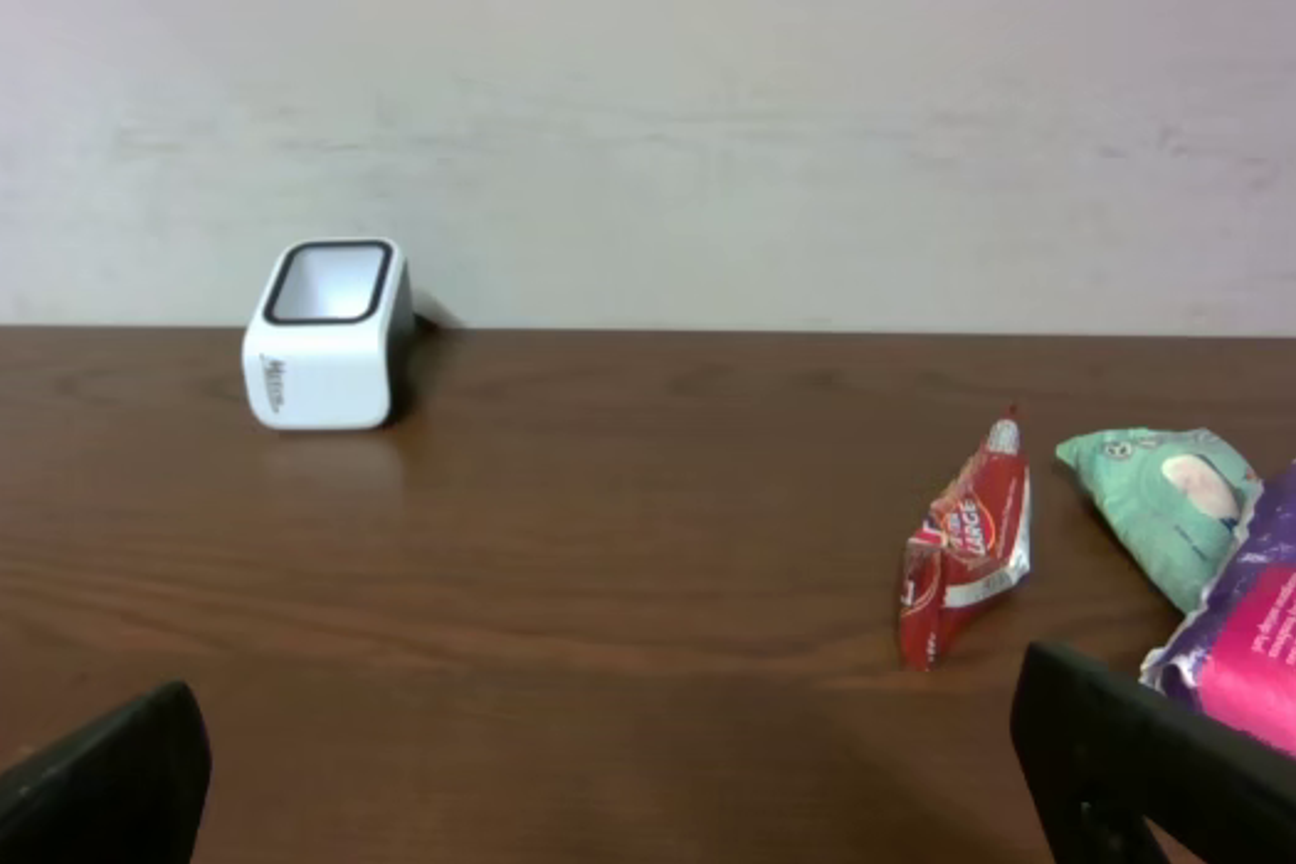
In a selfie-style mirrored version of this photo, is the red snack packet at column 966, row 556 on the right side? No.
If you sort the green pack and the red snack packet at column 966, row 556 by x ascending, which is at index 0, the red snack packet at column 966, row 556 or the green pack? The red snack packet.
